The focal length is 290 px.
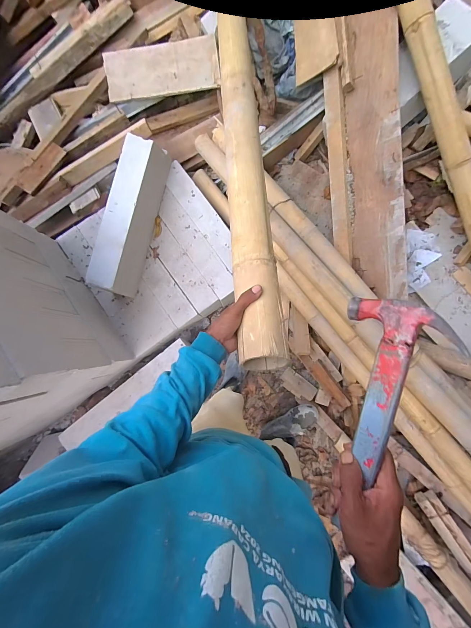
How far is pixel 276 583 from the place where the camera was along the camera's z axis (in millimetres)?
226

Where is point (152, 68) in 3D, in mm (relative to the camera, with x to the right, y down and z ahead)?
(-328, -976, 1146)

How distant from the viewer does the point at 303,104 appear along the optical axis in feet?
3.899

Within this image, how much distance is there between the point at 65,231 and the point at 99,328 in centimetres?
48.2

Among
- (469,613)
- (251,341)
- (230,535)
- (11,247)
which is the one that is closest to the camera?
(230,535)

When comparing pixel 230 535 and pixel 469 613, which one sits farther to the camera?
pixel 469 613

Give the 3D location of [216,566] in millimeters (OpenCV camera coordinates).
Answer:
(-13, 173, 198)

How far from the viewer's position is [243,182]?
0.586 metres

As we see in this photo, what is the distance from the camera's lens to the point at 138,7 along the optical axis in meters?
1.254

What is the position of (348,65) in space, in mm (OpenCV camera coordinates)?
(409, -897, 1042)

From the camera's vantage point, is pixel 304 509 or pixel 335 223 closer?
pixel 304 509

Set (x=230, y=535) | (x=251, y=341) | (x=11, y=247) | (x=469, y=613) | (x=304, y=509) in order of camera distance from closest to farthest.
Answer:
1. (x=230, y=535)
2. (x=304, y=509)
3. (x=251, y=341)
4. (x=11, y=247)
5. (x=469, y=613)

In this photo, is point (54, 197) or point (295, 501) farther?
point (54, 197)

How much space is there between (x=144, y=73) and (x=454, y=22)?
1.135m

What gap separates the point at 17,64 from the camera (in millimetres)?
1265

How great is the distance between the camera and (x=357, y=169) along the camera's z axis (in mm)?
1088

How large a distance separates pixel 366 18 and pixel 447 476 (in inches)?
63.89

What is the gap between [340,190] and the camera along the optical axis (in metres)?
1.112

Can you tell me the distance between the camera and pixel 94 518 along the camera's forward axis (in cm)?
19.2

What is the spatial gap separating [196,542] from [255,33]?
4.966 feet

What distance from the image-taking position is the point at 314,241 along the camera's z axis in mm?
1090

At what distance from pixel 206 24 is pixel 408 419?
68.93 inches

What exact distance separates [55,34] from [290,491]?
1.922 metres
